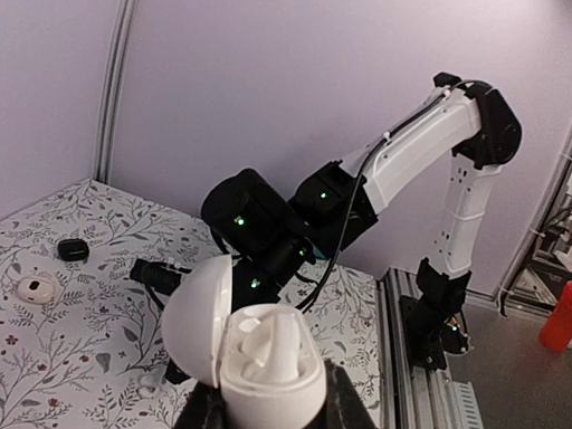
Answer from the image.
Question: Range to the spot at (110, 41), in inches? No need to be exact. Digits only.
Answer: 29

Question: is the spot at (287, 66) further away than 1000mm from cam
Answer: No.

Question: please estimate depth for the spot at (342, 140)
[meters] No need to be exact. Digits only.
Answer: 0.76

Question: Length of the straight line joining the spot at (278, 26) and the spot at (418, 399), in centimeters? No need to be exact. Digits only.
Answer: 71

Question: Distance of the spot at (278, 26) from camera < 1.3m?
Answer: Yes.

